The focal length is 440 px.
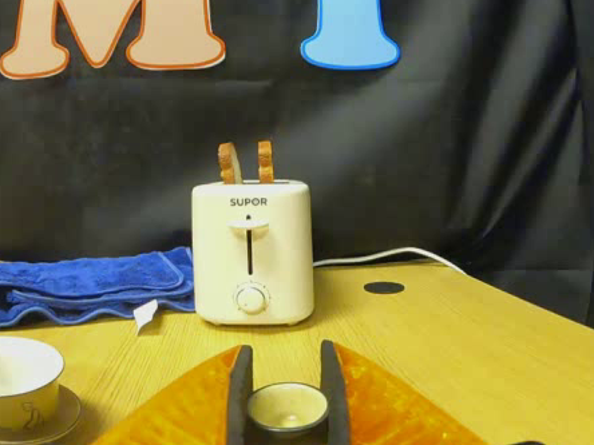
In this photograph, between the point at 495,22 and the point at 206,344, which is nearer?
the point at 206,344

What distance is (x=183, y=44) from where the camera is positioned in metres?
0.617

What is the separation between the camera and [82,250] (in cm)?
70.9

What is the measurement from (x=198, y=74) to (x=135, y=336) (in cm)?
46.5

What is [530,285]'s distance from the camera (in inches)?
31.19

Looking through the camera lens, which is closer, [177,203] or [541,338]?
[541,338]

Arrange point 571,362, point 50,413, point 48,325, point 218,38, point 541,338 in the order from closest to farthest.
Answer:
point 50,413 < point 571,362 < point 541,338 < point 48,325 < point 218,38

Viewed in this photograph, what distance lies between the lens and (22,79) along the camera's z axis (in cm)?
58.0

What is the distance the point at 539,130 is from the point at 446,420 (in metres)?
0.791

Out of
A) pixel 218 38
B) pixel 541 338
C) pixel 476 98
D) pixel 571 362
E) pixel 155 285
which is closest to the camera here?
pixel 571 362

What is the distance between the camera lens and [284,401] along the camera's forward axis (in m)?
0.130

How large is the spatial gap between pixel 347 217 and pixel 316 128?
0.182 m

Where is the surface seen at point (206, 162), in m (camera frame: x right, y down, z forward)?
(-0.153, -0.113, 0.704)

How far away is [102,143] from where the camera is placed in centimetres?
65.4

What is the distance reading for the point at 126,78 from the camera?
621 mm

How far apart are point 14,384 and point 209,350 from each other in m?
0.215

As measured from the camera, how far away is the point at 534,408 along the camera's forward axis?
26.2 centimetres

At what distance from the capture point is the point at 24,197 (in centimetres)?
65.8

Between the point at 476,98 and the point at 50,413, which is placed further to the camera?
the point at 476,98

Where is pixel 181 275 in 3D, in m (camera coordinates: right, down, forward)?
(-0.168, 0.092, 0.609)

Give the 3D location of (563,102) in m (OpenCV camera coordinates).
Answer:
(0.521, -0.244, 0.684)

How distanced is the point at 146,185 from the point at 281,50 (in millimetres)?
347

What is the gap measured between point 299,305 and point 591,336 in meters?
0.330
